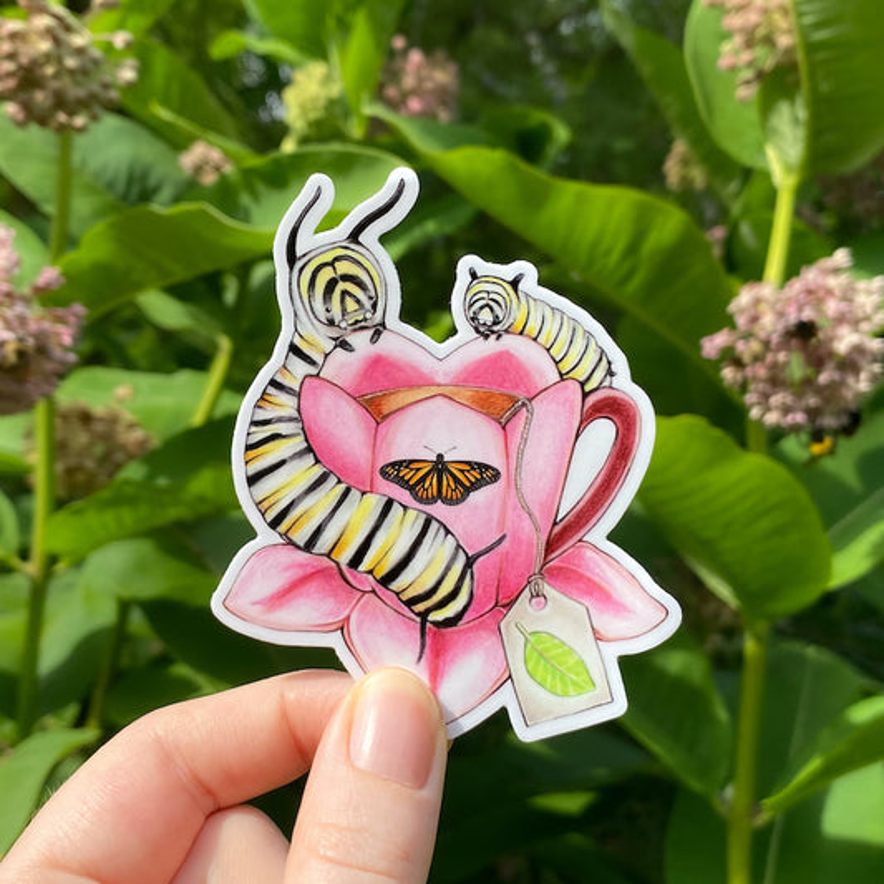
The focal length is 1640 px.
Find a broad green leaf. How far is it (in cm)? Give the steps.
Location: (607, 261)
Endpoints: (385, 115), (737, 407)
Apparent size = sqrt((737 - 385)**2 + (407 - 115)**2) = 457 px
True size ~ 15.9 cm
Depth = focal length * true size / apparent size = 1640 * 15.9 / 457 = 57.1 cm
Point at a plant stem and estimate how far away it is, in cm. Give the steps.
Location: (42, 476)
Endpoints: (27, 735), (67, 133)
Apparent size = sqrt((67 - 27)**2 + (735 - 133)**2) = 603 px
True size ~ 22.1 cm
Depth = focal length * true size / apparent size = 1640 * 22.1 / 603 = 60.1 cm
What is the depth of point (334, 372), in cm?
46.8
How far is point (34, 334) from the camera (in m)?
0.546
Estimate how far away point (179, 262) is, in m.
0.591
